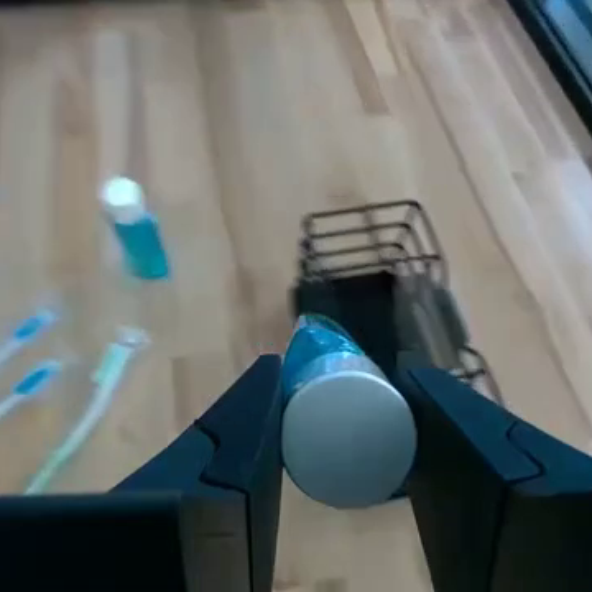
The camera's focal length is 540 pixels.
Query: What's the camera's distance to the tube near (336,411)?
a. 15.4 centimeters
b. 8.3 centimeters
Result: b
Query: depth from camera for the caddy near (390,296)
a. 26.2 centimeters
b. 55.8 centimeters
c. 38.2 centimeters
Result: c
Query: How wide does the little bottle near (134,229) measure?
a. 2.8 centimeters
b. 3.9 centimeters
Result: a
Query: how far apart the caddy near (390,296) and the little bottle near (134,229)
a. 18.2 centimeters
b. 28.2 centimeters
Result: a
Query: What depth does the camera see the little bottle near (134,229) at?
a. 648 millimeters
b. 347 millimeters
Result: b
